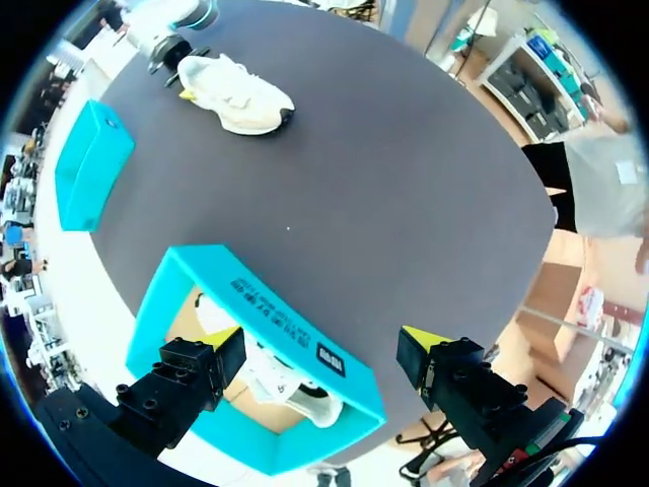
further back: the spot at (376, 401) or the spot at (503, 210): the spot at (503, 210)
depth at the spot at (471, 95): 32.7 cm
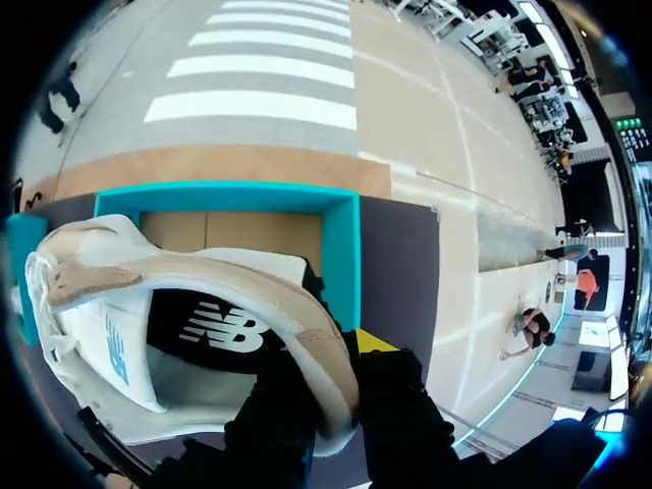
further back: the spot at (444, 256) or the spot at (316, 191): the spot at (444, 256)
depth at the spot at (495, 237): 200.2 cm
